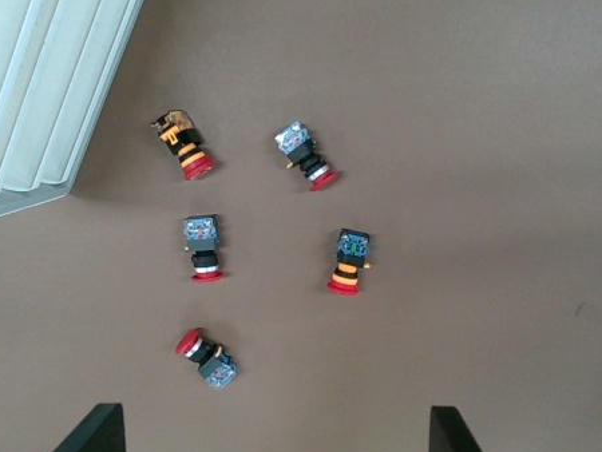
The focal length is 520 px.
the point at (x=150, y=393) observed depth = 680 mm
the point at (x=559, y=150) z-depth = 607 mm
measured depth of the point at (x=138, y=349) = 667 mm
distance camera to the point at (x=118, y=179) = 624 mm
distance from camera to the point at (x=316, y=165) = 594 mm
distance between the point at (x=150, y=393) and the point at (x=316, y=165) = 372 mm
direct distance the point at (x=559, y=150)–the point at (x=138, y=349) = 576 mm
